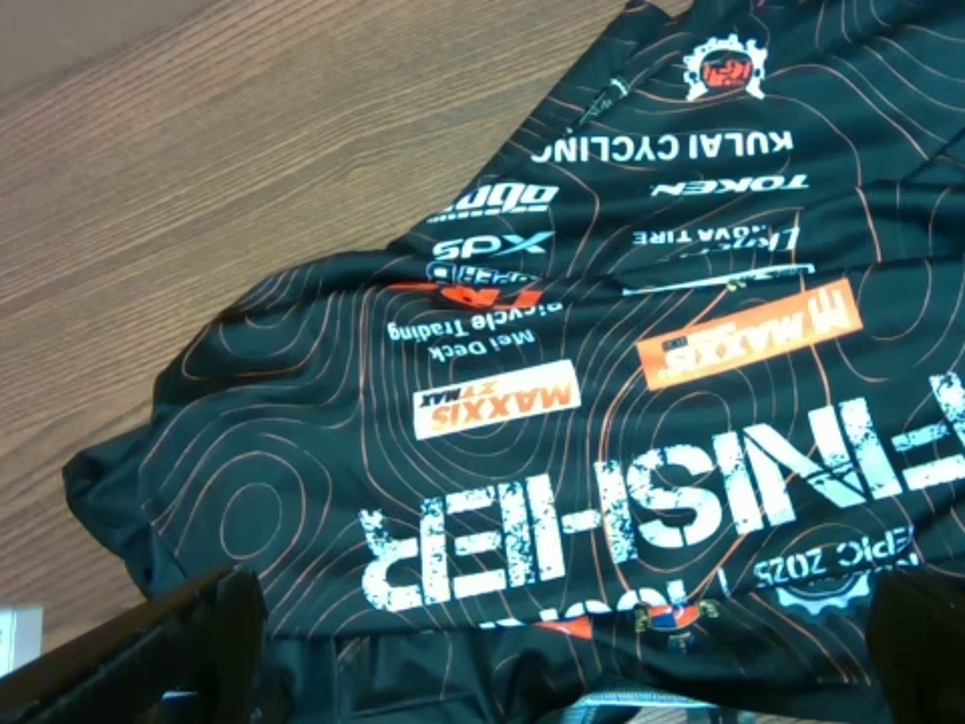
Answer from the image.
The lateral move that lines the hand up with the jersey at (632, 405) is 3.1 centimetres to the right.
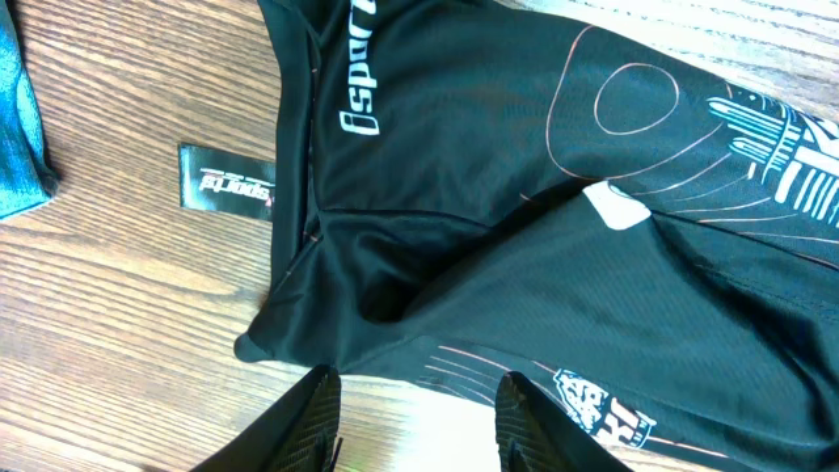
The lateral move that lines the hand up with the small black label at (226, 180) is 8.7 centimetres to the left.
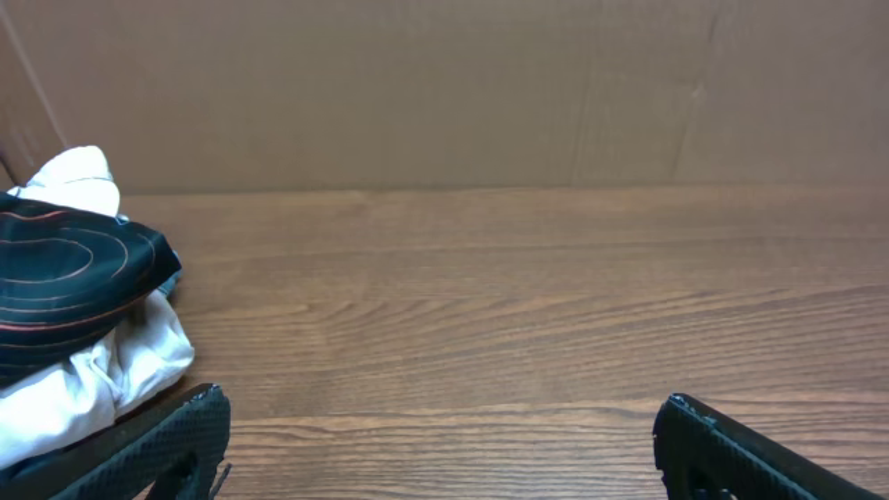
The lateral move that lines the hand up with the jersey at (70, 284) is 19.9 centimetres to the left.
